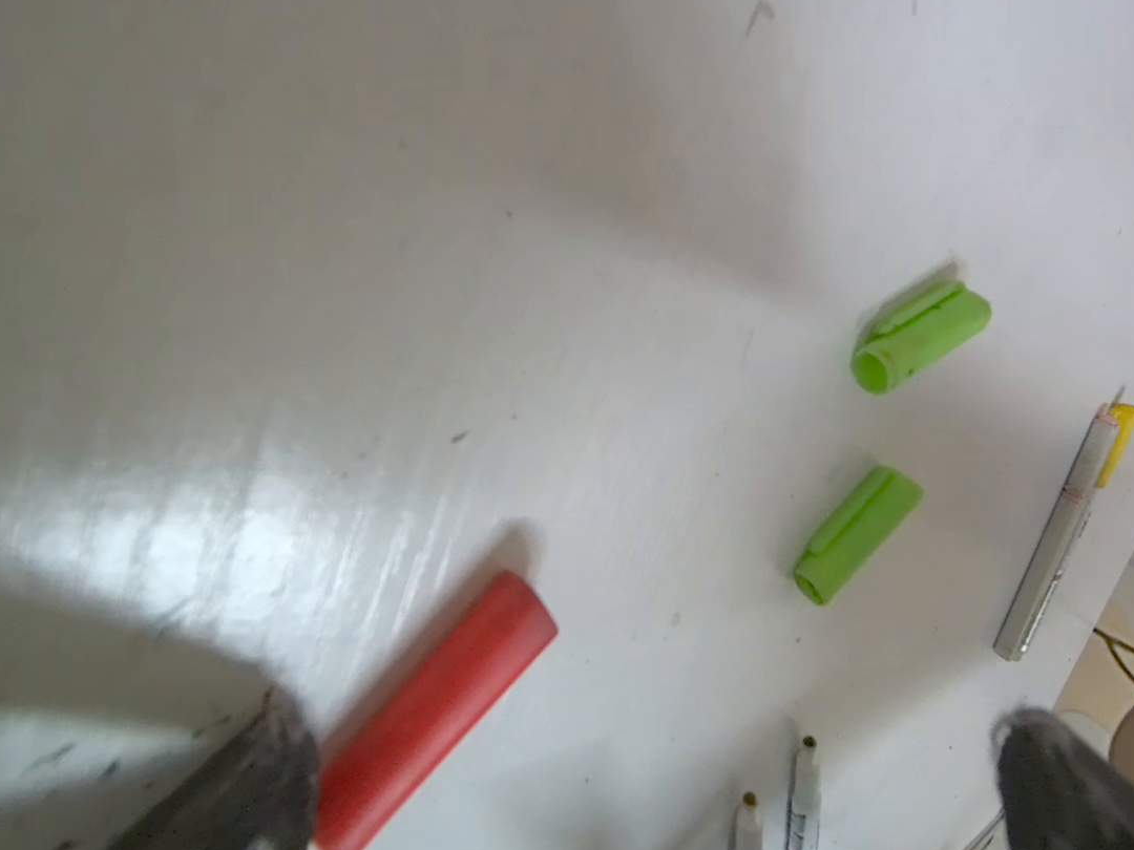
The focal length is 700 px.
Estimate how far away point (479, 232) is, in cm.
8.6
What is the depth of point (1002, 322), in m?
0.209
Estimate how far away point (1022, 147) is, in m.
0.175
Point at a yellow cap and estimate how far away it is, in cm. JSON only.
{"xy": [1119, 443], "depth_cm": 33.7}
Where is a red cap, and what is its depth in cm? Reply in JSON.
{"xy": [437, 715], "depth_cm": 10.6}
